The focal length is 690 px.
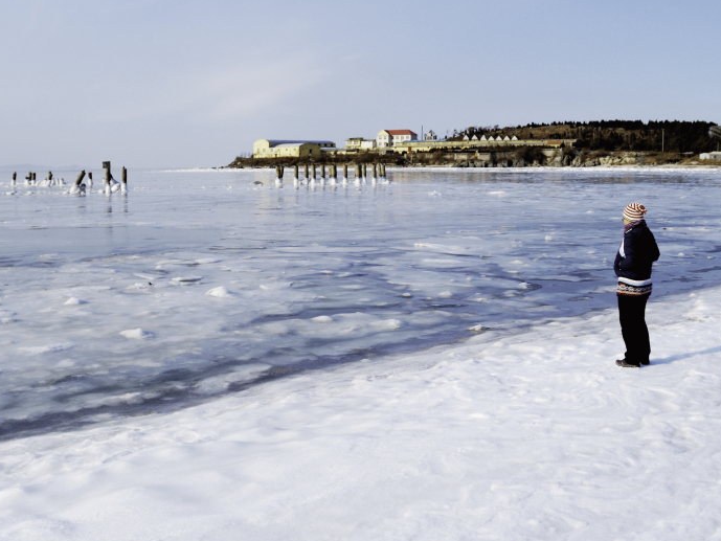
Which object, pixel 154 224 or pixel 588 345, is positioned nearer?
pixel 588 345

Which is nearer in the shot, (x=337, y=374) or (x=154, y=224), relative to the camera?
(x=337, y=374)

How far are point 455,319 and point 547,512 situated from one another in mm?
5028

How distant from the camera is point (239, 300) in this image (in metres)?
9.06

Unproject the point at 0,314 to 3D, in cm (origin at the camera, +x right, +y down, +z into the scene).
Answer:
(-423, 52, 808)

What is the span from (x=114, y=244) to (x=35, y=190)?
35471 millimetres

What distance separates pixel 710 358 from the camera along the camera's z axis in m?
5.89

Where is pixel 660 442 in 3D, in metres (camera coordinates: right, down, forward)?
(1.74, 1.00, 3.98)

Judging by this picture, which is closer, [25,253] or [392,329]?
[392,329]

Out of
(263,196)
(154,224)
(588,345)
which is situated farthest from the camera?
(263,196)

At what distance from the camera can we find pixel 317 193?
41664 mm

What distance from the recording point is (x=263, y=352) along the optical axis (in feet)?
22.1

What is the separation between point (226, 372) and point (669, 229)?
50.0ft

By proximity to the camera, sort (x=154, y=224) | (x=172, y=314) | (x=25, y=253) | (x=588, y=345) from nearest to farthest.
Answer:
(x=588, y=345)
(x=172, y=314)
(x=25, y=253)
(x=154, y=224)

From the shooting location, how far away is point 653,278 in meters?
10.9

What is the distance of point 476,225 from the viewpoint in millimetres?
19868

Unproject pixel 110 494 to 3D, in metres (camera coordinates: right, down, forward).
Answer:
(-1.28, 1.14, 3.50)

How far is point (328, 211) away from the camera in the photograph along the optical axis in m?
26.0

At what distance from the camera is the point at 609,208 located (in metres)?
25.9

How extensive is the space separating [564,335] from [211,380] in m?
3.67

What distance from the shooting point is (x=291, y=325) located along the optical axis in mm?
7764

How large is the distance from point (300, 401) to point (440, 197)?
30491 millimetres

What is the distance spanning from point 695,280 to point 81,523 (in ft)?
32.4
